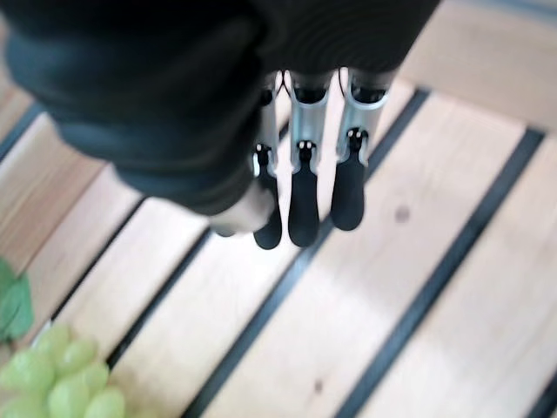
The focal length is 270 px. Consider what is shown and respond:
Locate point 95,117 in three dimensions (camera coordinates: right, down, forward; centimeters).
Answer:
(-2.9, -1.7, 4.6)

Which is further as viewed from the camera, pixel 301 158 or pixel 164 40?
pixel 301 158

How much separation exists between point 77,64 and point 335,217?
0.366ft

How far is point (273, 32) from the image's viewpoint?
0.175 ft

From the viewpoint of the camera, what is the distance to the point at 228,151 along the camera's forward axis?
2.38 inches

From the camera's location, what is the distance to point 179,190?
6.4 centimetres

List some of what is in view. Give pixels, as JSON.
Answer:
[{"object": "grapes", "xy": [49, 381]}]

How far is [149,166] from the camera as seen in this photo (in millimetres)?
56

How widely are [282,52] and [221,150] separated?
0.97 inches

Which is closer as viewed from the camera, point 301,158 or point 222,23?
point 222,23

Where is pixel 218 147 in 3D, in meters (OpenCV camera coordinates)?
(-0.010, -0.016, 0.058)

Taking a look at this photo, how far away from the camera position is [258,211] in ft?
0.319

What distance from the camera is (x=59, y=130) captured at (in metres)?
0.052

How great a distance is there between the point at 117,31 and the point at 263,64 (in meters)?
0.032

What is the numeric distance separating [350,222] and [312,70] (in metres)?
0.076

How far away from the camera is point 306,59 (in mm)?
63

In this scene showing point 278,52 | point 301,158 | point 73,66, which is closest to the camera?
point 73,66

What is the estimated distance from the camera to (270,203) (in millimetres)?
109
